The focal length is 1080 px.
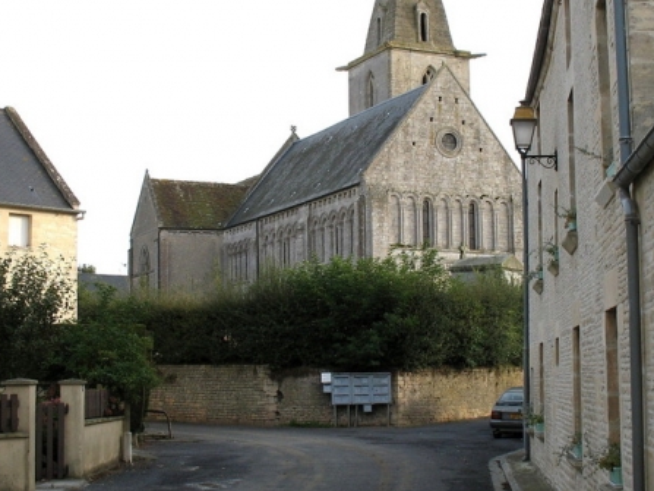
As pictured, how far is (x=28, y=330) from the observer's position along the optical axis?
22382 mm

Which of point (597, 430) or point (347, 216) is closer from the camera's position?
point (597, 430)

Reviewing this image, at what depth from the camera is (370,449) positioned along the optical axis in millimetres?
24530

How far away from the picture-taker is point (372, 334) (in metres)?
35.9

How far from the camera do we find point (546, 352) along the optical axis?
1712 cm

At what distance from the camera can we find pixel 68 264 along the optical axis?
36.8m

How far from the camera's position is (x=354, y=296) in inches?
1466

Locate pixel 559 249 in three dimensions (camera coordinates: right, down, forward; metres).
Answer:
(3.17, 0.06, 14.75)

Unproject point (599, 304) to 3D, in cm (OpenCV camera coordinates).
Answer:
(258, 56, 1028)

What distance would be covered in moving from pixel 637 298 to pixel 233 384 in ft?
98.7

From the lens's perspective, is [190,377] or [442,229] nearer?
[190,377]

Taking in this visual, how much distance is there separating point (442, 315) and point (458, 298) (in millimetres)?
1124

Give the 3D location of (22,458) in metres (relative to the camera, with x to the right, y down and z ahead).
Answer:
(-4.13, 2.88, 14.78)

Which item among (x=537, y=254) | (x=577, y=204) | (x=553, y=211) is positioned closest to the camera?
(x=577, y=204)

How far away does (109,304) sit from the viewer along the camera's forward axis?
25730 mm

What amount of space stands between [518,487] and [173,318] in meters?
25.3

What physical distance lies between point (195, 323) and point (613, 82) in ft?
101

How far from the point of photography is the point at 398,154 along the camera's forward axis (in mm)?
56433

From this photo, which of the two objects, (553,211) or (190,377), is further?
(190,377)

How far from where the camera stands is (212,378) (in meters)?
38.0

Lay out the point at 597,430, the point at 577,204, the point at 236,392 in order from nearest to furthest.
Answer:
the point at 597,430 < the point at 577,204 < the point at 236,392

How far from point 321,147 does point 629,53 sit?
189 ft

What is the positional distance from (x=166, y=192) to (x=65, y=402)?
54.8 metres
